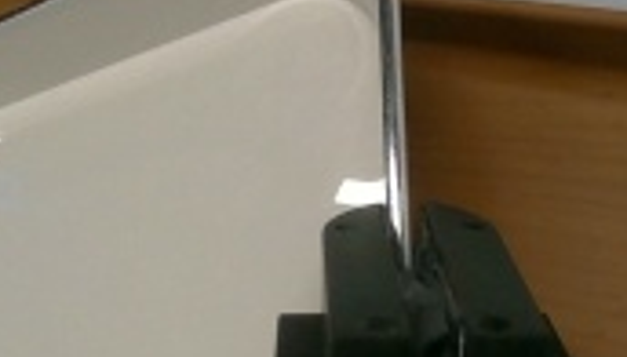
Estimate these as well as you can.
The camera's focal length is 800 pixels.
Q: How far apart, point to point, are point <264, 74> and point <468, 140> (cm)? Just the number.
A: 4.7
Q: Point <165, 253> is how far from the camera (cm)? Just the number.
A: 15.8
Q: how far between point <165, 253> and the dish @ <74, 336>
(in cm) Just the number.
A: 2.7
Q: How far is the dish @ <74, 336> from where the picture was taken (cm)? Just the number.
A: 16.3
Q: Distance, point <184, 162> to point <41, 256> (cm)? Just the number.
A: 4.1
